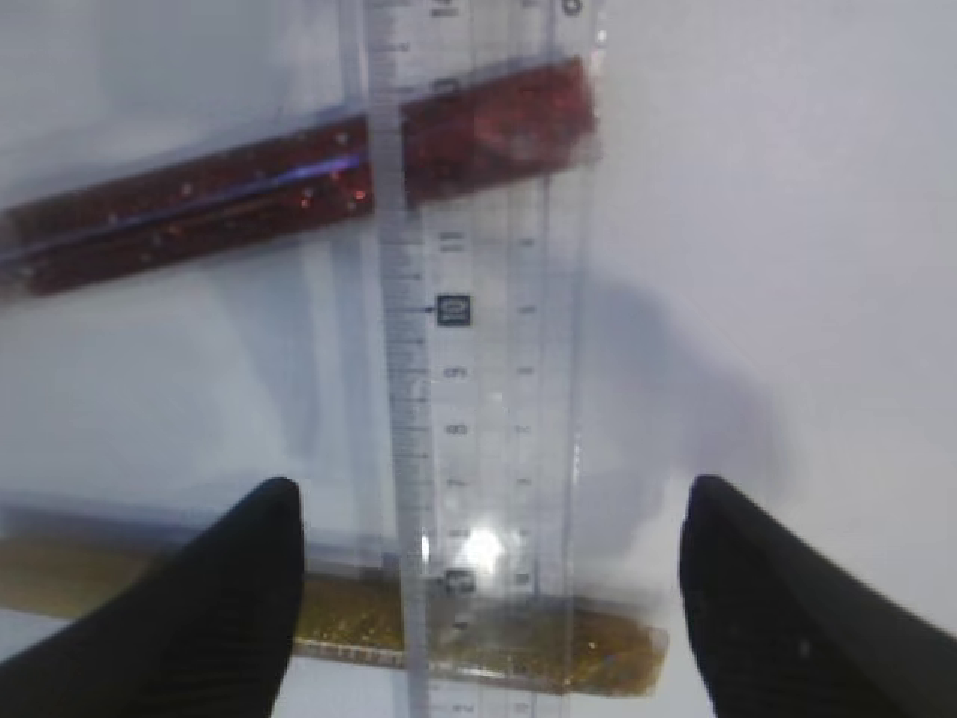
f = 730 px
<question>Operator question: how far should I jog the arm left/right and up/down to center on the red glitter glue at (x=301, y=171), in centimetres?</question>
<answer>It needs 2.7 centimetres to the left and 5.8 centimetres up.</answer>
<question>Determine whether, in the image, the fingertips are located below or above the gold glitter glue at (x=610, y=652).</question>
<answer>In the image, the fingertips are above the gold glitter glue at (x=610, y=652).</answer>
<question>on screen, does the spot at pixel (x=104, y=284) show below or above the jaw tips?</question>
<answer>In the photo, the spot at pixel (x=104, y=284) is above the jaw tips.</answer>
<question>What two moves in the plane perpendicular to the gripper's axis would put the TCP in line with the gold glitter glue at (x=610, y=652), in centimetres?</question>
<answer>To line the gripper up with the gold glitter glue at (x=610, y=652) in its own frame, it should move 2.2 centimetres to the right and 3.2 centimetres down.</answer>
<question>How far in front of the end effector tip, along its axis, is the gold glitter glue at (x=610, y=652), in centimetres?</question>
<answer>Close to 0.7 centimetres.</answer>
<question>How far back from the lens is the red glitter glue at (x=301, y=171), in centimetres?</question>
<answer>10.0 centimetres from the camera.</answer>
